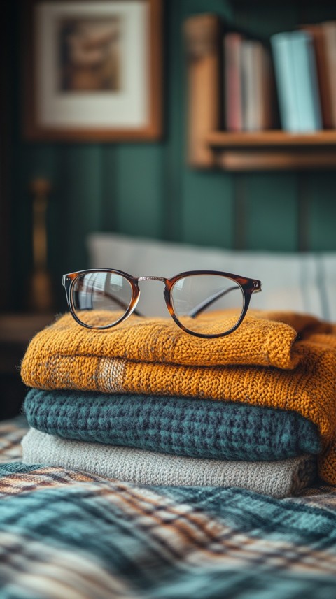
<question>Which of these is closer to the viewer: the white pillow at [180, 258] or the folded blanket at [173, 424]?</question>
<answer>folded blanket</answer>
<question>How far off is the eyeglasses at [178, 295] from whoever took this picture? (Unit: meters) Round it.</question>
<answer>0.7</answer>
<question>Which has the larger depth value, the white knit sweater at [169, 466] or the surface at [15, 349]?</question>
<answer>surface at [15, 349]</answer>
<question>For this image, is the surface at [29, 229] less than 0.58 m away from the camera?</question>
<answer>nope</answer>
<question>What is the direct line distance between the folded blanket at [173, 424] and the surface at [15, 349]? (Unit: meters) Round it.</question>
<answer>0.6</answer>
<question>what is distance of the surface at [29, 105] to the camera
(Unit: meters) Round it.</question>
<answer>1.4</answer>
